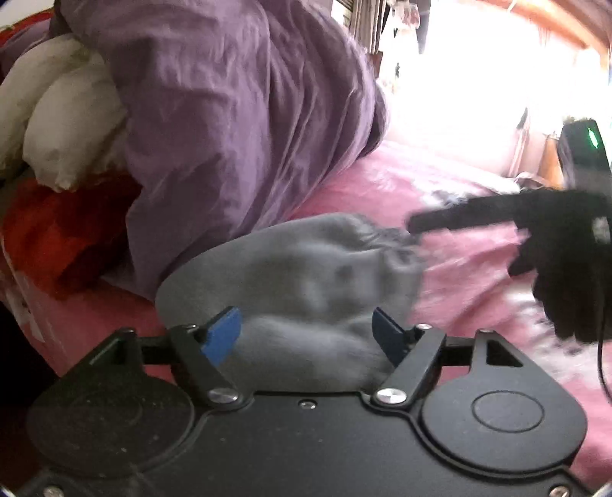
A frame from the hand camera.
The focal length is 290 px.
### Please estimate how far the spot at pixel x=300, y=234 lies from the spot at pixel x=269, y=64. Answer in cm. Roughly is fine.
roughly 18 centimetres

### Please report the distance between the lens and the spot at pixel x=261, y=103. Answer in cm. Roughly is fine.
Somewhere near 24 centimetres.

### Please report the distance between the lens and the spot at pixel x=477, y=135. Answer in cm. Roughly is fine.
Around 270 centimetres.

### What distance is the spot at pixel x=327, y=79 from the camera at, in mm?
About 329 millimetres.

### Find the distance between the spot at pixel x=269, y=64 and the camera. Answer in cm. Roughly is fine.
It's 25 centimetres away.

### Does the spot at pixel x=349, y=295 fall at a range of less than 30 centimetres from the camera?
Yes

